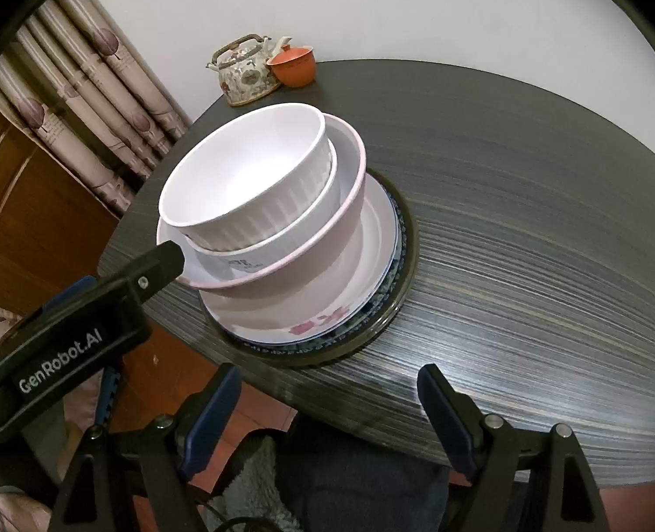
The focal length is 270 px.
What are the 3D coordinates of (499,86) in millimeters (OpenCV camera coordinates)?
(300, -328, 324)

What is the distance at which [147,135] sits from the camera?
0.687 metres

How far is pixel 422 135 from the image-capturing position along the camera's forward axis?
303mm

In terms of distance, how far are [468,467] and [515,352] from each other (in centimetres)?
15.1

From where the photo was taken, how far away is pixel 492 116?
11.61 inches

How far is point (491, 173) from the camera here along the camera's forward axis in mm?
254

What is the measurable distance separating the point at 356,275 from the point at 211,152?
0.459 ft

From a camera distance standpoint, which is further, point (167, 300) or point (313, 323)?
point (167, 300)

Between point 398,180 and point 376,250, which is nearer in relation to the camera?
point 376,250

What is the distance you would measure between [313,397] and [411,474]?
10.6cm

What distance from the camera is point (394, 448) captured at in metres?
0.154

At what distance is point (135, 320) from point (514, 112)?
1.597ft

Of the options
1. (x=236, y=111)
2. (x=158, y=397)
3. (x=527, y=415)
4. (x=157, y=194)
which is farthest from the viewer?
(x=158, y=397)

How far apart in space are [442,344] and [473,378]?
3.7cm

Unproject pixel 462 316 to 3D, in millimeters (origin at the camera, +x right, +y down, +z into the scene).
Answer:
(106, 38, 190)

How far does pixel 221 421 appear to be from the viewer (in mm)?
82

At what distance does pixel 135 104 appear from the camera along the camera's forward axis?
0.592m

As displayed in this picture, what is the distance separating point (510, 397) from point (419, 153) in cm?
27.2

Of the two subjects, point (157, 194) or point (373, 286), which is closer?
point (373, 286)

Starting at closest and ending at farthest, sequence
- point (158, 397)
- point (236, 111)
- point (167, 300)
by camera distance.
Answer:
point (167, 300), point (236, 111), point (158, 397)

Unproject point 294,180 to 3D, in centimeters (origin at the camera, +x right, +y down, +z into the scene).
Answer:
(-1.5, -4.0, 12.1)

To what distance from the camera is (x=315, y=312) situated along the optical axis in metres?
0.183

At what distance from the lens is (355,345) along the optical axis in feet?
0.571
